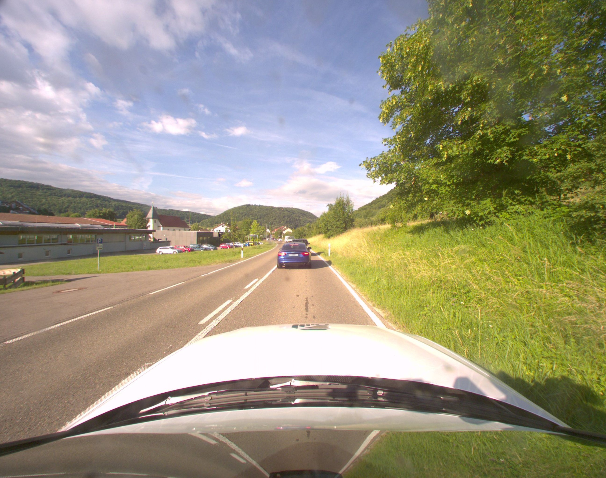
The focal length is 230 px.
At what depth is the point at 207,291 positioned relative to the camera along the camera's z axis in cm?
681

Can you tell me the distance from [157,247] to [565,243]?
71.6 metres

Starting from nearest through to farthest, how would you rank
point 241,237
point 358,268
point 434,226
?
point 358,268 < point 434,226 < point 241,237

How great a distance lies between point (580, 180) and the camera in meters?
4.65

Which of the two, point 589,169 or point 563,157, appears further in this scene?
point 563,157

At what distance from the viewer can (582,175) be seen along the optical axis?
4724mm

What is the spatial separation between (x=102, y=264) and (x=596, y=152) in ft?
117

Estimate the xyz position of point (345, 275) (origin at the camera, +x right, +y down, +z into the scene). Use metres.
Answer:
(1.59, 1.55, 9.43)

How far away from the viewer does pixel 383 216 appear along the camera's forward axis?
60.9 m

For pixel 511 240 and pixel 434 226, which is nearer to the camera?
pixel 511 240

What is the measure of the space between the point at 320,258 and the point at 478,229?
37.9ft

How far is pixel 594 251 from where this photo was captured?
4689 mm

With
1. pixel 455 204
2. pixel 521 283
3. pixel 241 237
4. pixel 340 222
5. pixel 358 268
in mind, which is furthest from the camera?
pixel 241 237

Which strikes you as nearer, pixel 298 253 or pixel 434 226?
pixel 298 253

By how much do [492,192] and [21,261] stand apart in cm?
5147

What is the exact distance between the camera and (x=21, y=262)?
30.8 metres

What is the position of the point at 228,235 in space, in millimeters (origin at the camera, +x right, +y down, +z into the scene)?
(-14580, -411, 41896)

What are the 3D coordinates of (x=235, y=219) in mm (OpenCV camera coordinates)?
(-13382, -3380, 42093)

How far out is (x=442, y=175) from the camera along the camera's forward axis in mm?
7907

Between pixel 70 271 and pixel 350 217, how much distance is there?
3501 cm

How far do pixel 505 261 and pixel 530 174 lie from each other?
559 centimetres

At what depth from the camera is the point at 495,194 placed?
8.73 meters

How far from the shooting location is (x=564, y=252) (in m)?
5.07
